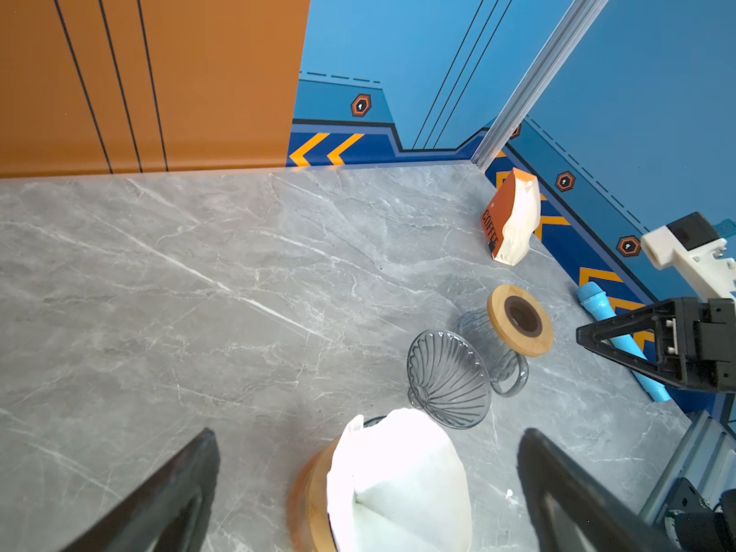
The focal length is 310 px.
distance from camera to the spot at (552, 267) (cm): 72
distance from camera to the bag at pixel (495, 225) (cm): 66
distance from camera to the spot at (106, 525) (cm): 6
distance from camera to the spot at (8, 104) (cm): 36
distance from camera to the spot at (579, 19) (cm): 64
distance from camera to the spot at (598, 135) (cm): 68
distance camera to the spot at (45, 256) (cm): 36
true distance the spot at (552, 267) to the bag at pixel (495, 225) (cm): 19
